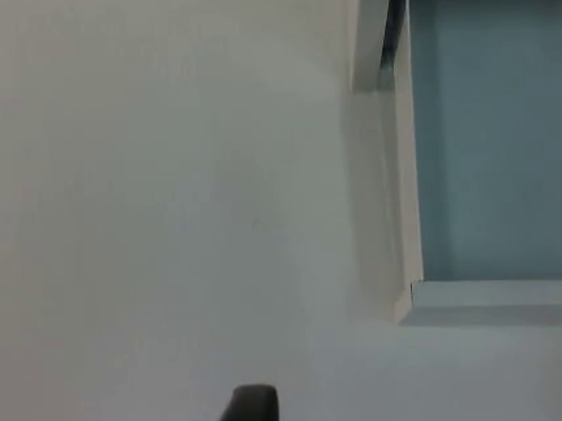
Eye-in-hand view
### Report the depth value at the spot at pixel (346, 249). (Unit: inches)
Around 17.5 inches.

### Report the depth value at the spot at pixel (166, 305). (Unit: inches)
Around 17.1 inches.

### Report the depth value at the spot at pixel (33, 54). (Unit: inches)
Around 19.9 inches.

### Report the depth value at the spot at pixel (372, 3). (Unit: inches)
Around 15.8 inches.

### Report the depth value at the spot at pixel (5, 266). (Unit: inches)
Around 17.7 inches.

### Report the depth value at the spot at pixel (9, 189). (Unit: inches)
Around 18.4 inches.

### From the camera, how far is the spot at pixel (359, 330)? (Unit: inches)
16.7 inches, roughly.

